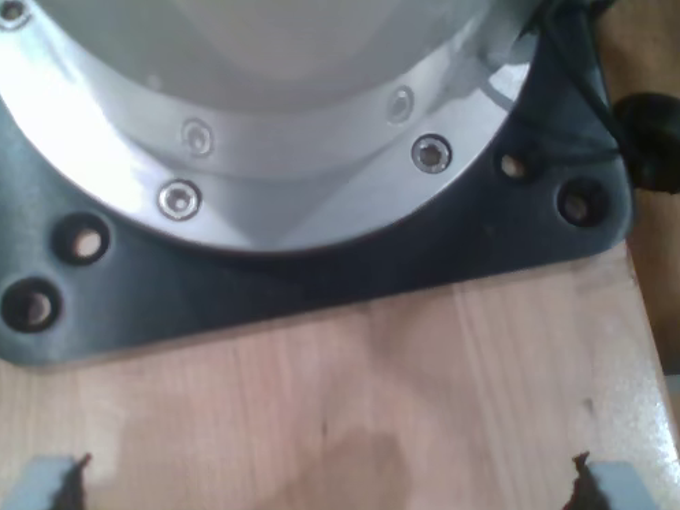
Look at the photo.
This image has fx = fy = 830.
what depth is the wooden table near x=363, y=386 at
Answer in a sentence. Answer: The distance between the lens and the wooden table near x=363, y=386 is 0.186m.
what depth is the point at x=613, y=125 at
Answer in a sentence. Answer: The distance between the lens and the point at x=613, y=125 is 0.188m.
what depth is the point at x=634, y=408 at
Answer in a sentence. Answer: The distance between the lens and the point at x=634, y=408 is 0.190m.
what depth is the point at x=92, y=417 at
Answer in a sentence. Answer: The distance between the lens and the point at x=92, y=417 is 0.180m.
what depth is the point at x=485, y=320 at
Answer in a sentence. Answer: The distance between the lens and the point at x=485, y=320 is 0.191m.
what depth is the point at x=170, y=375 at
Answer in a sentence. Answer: The distance between the lens and the point at x=170, y=375 is 0.183m.
